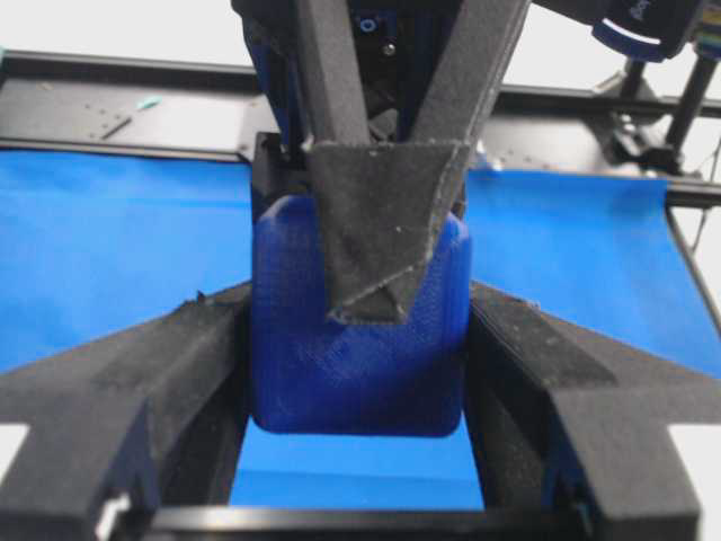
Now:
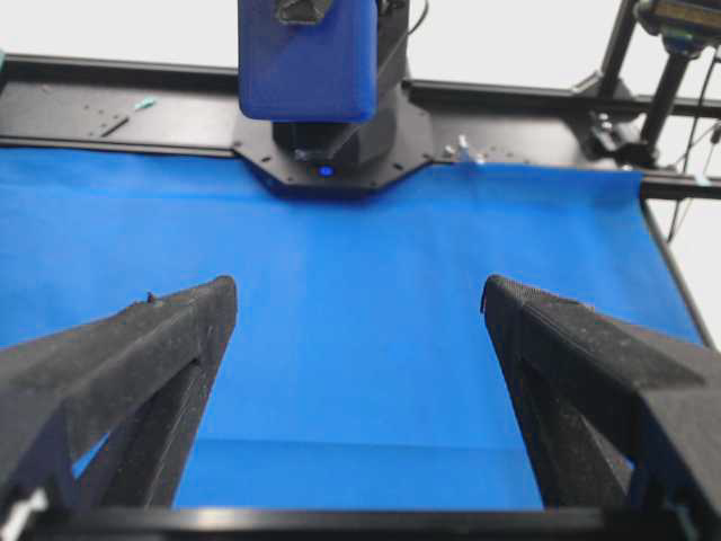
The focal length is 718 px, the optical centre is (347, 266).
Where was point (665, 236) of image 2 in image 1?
[690, 246]
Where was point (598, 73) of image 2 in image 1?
[621, 73]
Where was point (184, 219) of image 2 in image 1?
[187, 227]
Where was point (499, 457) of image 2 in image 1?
hidden
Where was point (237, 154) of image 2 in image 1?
[242, 159]
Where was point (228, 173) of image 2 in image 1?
[233, 178]
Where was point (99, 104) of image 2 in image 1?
[101, 103]
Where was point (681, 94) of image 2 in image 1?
[708, 95]
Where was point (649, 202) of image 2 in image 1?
[674, 210]
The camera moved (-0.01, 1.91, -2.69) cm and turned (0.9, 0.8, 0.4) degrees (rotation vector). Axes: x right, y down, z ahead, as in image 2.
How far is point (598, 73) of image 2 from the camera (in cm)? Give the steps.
Same point in image 1: (621, 73)
Lens distortion: small
Corrected for the turn = (621, 73) rotated by (-0.9, -0.8, -0.4) degrees = (607, 84)
Shift in y = 84 - 73 = 11 px
Pixels from centre = 84 - 266 = -182 px
Depth = (focal length × move down - pixels from centre × move ahead) / shift = (718 × 1.91 - (-182) × (-2.69)) / 11 = (1371.38 - 489.58) / 11 = 881.8 / 11 = 80.2 cm
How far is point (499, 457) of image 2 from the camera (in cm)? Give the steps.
Same point in image 1: hidden, so can't triangulate
Depth by eye ≈ 46.3 cm
